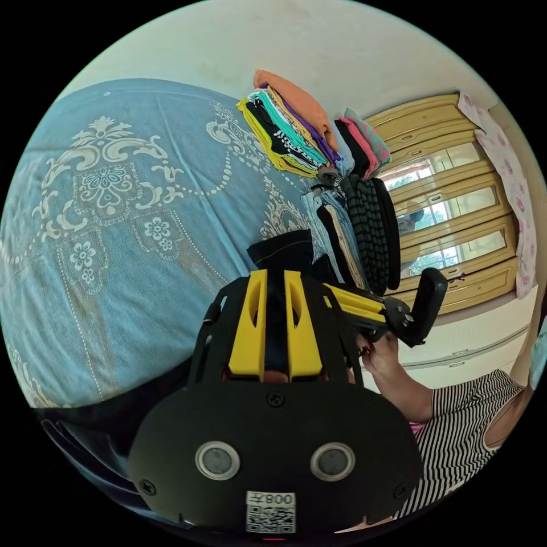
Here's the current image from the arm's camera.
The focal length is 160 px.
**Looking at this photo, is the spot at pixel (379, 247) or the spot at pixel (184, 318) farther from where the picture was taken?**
the spot at pixel (379, 247)

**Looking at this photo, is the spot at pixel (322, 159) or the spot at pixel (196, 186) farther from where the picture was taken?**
the spot at pixel (322, 159)

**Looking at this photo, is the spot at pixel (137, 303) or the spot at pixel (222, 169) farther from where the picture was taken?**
the spot at pixel (222, 169)

